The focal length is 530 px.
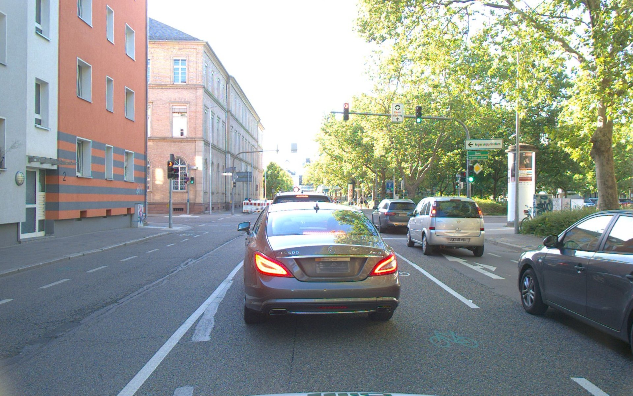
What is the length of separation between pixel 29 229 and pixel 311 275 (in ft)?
47.8

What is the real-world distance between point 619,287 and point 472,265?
24.0 feet

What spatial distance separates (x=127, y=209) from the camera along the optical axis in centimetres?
2443

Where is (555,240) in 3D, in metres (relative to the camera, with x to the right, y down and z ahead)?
(2.86, 0.53, 6.52)

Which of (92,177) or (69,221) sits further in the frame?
(92,177)

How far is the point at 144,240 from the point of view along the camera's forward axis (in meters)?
19.6

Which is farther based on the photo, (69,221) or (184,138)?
(184,138)

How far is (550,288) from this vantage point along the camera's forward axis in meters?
6.92

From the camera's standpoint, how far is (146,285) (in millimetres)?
9602

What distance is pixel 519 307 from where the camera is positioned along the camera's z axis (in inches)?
303

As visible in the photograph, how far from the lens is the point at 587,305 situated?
19.4ft

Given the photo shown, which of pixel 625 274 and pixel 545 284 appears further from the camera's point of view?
pixel 545 284

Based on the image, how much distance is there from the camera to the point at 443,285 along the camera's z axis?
31.0 feet

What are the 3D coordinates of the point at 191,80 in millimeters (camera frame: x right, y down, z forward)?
(-10809, -8992, 44119)

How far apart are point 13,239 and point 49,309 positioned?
30.7 ft

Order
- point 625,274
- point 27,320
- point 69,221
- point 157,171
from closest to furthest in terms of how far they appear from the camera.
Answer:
1. point 625,274
2. point 27,320
3. point 69,221
4. point 157,171

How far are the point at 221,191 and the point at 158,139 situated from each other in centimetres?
1094

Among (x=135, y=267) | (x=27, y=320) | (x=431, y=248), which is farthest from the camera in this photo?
(x=431, y=248)

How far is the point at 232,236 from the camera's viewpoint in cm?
2124

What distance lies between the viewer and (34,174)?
17.0 meters

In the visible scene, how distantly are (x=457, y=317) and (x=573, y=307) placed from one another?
139cm

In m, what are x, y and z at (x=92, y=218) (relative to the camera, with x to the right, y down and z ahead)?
(-9.03, 0.88, 20.93)

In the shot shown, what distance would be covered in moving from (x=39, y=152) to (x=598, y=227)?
16.0 metres
